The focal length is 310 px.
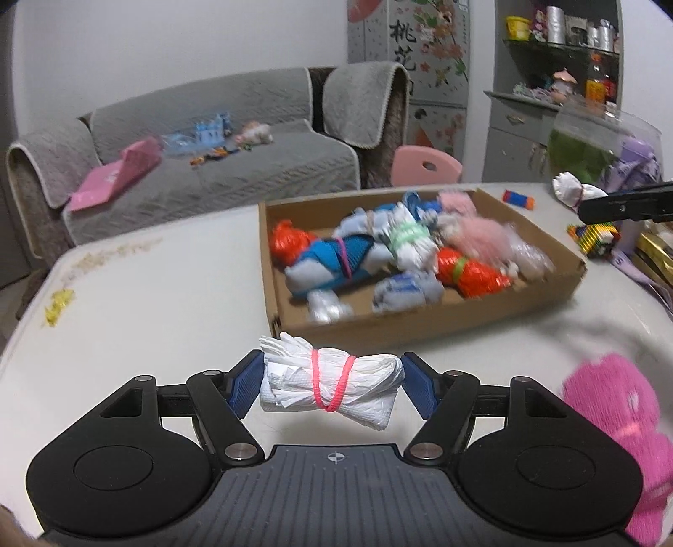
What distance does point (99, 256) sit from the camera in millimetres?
383

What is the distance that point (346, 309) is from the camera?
0.780ft

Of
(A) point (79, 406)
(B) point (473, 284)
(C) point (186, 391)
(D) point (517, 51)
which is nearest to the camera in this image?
(C) point (186, 391)

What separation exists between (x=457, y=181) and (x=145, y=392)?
0.858 metres

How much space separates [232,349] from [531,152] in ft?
4.631

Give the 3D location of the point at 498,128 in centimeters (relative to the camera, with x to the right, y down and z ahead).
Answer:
(78.0, -74.9, 121.5)

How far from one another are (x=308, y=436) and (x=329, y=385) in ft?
0.267

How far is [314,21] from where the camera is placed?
127.4cm

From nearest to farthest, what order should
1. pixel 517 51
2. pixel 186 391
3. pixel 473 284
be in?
pixel 186 391, pixel 473 284, pixel 517 51

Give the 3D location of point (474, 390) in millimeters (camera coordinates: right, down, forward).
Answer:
(44, 33, 88)

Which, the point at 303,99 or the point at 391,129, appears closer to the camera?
the point at 391,129

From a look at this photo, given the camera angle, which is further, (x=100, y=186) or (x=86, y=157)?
(x=86, y=157)

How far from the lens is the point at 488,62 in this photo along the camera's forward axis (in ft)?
3.608

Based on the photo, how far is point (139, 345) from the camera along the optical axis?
246 mm

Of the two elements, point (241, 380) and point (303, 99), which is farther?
point (303, 99)

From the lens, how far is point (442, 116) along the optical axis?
4.387 feet

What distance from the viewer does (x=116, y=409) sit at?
6.9 cm

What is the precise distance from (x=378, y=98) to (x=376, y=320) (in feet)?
3.483

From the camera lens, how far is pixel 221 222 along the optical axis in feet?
1.481

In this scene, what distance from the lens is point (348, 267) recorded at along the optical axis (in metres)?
0.281

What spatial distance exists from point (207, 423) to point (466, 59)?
1763 millimetres

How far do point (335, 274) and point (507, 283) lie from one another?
0.165 m

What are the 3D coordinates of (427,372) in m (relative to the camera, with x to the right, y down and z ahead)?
(0.036, 0.034, 0.115)
